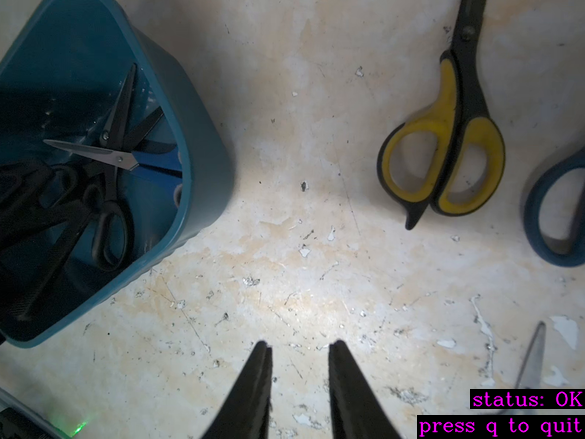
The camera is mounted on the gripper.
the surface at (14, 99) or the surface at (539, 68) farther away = surface at (14, 99)
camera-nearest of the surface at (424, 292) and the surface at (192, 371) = surface at (424, 292)
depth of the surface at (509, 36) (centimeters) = 13.7
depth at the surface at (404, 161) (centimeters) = 15.9
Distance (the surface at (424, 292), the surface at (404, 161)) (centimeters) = 8.1
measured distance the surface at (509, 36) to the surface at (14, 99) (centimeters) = 33.4
